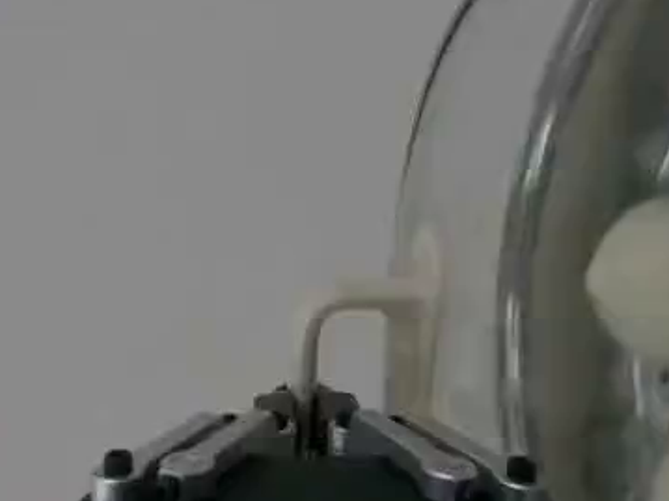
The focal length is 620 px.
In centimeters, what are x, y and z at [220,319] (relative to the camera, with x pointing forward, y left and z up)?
(50.5, 9.5, -5.7)

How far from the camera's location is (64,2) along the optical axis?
1.460 ft

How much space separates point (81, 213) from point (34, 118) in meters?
0.082

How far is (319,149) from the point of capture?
0.484 meters

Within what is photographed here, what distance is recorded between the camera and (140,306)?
0.497 m

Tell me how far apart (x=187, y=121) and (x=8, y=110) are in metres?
0.142

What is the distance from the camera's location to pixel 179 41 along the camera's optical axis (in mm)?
456

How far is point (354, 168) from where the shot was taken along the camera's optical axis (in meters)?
0.491

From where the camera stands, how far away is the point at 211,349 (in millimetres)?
510

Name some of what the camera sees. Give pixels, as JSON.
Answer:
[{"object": "lid", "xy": [502, 239]}]

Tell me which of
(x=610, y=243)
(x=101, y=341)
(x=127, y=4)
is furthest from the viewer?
(x=101, y=341)

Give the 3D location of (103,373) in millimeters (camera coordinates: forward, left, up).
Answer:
(506, 197, -105)

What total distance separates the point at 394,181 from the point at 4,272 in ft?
1.075

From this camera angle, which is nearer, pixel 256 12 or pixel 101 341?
pixel 256 12

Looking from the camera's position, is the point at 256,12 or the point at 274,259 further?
the point at 274,259

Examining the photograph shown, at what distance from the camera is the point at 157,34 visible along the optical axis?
454 millimetres

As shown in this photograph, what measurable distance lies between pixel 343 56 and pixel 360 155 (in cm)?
7.6

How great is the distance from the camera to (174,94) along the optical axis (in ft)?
1.520
